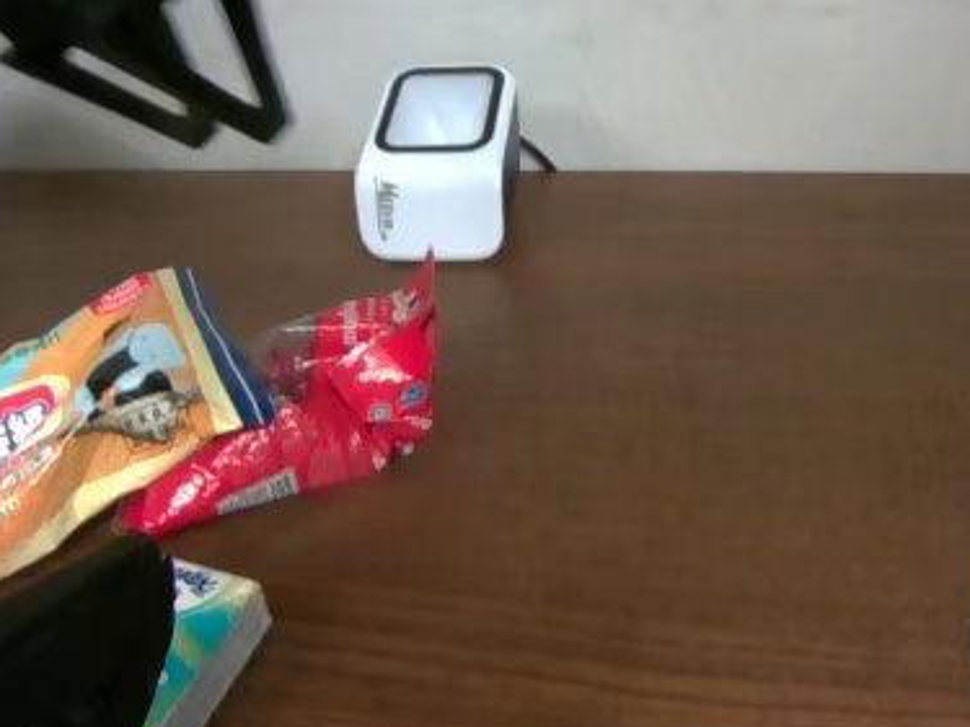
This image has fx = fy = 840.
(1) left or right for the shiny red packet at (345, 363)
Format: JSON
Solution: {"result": "left"}
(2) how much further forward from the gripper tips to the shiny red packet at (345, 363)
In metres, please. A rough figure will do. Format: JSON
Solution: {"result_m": 0.23}
